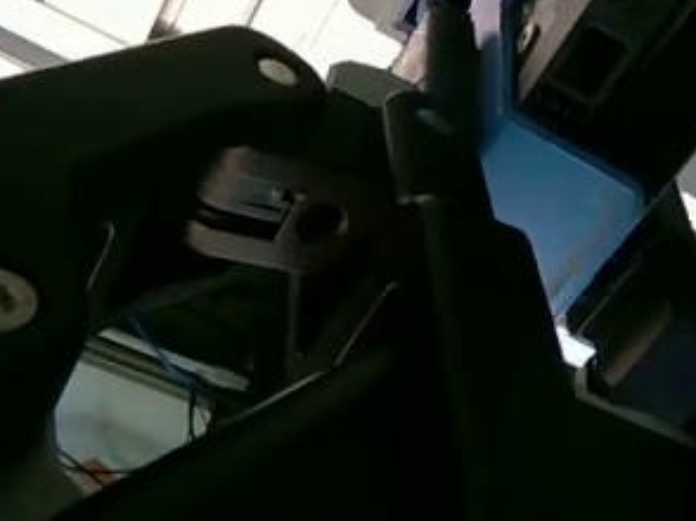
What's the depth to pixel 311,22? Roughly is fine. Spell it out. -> twenty-seven centimetres
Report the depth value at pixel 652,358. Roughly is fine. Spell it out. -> eleven centimetres
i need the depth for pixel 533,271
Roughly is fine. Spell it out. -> nine centimetres
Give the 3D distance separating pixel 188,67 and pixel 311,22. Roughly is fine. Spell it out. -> seventeen centimetres
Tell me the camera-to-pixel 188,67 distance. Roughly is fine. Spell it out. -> ten centimetres
